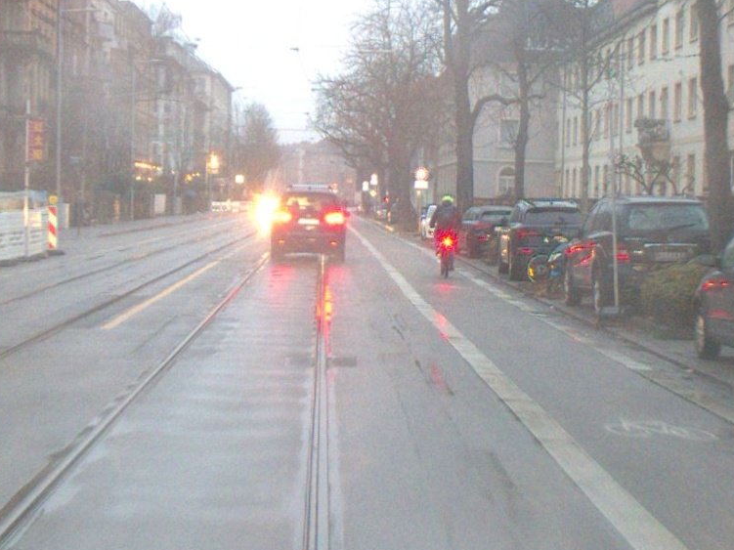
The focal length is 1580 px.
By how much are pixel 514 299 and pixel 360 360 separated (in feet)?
45.3

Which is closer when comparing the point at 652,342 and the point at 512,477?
the point at 512,477

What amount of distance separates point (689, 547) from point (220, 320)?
12.7m

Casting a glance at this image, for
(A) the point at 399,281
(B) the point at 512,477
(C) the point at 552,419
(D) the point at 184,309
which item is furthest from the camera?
(A) the point at 399,281

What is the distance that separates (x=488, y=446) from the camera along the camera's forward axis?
406 inches

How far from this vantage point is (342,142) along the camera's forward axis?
246 ft

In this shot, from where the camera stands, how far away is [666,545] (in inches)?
296

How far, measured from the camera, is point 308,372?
47.0 ft

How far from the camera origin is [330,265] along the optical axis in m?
38.2

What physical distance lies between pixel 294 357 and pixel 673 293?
6789 mm

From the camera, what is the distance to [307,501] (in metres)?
8.10

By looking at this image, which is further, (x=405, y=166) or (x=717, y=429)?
(x=405, y=166)

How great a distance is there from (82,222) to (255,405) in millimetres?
59298

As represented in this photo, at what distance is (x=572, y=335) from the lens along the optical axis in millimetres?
20823

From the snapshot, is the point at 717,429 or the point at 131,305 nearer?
the point at 717,429

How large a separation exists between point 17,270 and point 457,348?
16.1m

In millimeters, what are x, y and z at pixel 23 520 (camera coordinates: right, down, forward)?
(-1609, 1092, 7440)

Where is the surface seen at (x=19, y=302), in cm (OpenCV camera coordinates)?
(-687, 50, 3111)

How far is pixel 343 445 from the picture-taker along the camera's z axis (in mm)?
10165

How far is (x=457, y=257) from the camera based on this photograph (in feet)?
112

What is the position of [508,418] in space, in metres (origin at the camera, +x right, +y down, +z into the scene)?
(1.04, 1.00, 11.63)

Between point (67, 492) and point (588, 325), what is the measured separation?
15.7m

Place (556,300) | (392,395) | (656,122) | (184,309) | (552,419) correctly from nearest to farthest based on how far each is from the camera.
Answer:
(552,419) < (392,395) < (184,309) < (556,300) < (656,122)
